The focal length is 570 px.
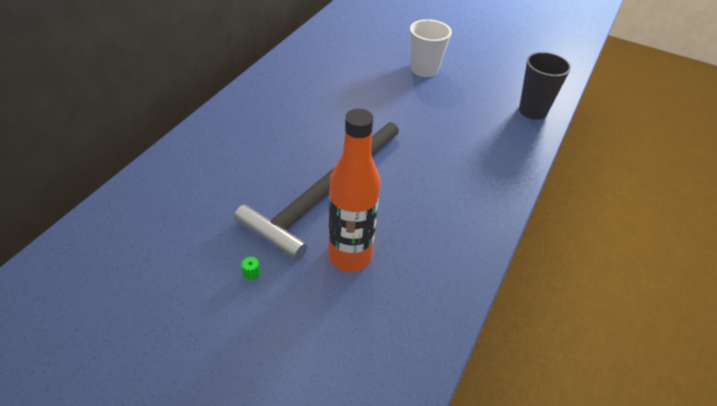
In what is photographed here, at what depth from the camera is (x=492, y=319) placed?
1791 mm

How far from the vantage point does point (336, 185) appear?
656mm

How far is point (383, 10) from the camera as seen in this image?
1.255m

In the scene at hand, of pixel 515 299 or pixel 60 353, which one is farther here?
pixel 515 299

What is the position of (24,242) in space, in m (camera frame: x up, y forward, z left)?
(-0.082, 1.189, 0.696)

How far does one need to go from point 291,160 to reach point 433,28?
1.306 feet

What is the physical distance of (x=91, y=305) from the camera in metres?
0.695

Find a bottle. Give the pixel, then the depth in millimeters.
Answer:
(353, 196), 652 millimeters

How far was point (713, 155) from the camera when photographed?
242.1 centimetres

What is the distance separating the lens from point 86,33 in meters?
1.136

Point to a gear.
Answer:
[250, 268]

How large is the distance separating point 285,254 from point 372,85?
43.0 centimetres

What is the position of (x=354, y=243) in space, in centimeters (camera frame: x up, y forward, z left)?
(-5.0, 71.0, 0.5)

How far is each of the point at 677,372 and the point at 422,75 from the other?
1.272 meters

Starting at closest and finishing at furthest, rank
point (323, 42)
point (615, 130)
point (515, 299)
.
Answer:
1. point (323, 42)
2. point (515, 299)
3. point (615, 130)

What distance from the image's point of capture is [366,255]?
739 millimetres

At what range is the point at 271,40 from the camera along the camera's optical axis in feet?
5.781

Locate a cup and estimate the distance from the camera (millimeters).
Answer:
(427, 49), 1030 millimeters

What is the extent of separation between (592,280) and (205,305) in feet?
5.132

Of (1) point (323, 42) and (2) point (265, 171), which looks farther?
(1) point (323, 42)
